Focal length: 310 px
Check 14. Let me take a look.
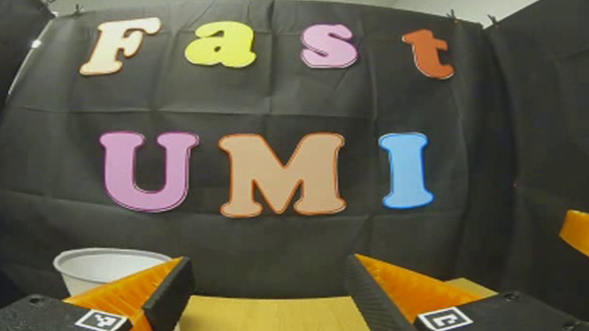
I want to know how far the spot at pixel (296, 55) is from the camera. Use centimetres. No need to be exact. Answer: 63
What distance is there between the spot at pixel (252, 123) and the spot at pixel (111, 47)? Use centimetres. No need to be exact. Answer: 43
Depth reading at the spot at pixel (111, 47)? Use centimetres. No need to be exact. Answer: 59
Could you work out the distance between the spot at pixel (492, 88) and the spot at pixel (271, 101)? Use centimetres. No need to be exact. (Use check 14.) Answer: 60
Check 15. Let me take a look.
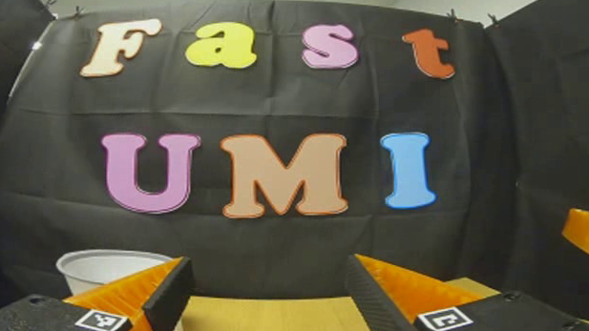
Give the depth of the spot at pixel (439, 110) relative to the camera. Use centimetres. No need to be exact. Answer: 65
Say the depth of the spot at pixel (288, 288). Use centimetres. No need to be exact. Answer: 60
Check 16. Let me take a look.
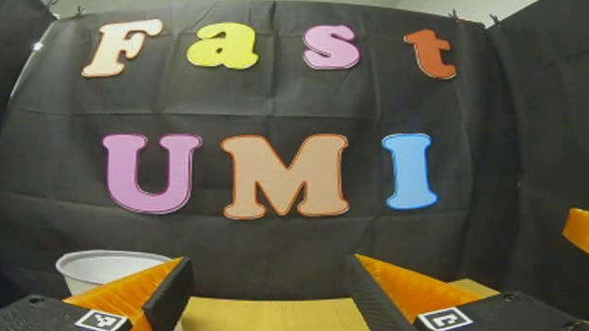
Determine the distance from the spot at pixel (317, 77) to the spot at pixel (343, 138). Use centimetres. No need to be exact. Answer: 16
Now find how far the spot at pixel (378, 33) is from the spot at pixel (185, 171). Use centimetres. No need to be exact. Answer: 58
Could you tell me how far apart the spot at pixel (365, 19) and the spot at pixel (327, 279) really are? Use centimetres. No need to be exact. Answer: 70
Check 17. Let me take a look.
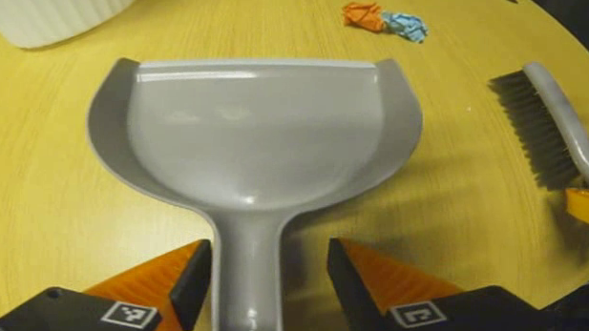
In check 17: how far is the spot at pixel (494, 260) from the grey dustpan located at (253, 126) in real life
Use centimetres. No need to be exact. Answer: 19
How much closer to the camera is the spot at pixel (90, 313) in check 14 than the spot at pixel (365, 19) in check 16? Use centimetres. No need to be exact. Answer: 59
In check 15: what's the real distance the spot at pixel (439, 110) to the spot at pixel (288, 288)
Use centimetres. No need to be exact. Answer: 57
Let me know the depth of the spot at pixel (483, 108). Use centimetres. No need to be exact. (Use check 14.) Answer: 66
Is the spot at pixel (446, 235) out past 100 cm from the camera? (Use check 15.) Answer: No.
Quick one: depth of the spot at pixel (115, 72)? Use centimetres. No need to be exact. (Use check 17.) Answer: 17
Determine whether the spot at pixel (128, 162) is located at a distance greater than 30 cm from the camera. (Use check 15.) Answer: Yes.
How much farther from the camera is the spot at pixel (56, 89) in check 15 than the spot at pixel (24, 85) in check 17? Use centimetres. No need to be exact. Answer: 37
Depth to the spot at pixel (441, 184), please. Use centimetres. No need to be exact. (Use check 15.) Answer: 64
